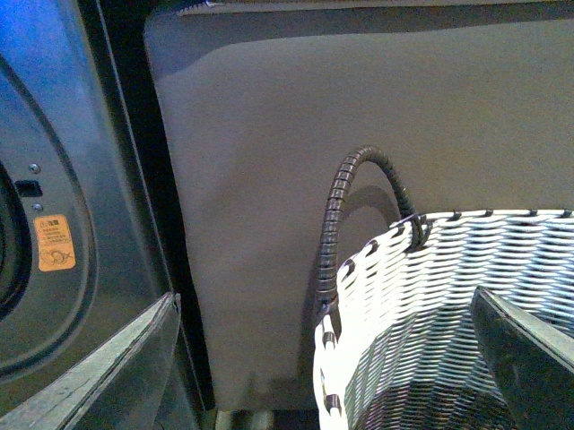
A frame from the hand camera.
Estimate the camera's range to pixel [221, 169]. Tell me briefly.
31 cm or so.
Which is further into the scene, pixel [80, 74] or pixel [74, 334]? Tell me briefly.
pixel [74, 334]
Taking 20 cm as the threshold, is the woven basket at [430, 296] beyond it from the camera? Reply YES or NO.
YES.
